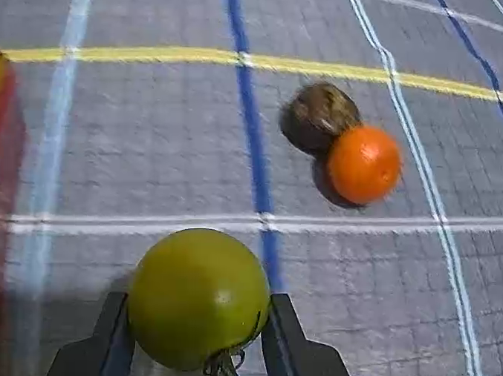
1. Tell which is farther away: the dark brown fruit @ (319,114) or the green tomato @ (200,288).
the dark brown fruit
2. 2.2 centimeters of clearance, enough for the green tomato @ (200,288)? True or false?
false
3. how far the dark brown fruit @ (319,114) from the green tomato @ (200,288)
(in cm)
about 14.8 centimeters
